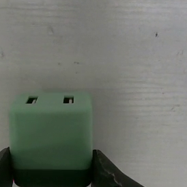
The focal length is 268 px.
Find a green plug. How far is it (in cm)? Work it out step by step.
Location: (50, 129)
Endpoints: (9, 140), (92, 140)
Apparent size = 92 - 9 = 83 px
Real size: about 4.0 cm
Depth = focal length * real size / apparent size = 268 * 4.0 / 83 = 12.9 cm
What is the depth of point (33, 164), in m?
0.132
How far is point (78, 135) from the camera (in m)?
0.125
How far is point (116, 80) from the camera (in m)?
0.148
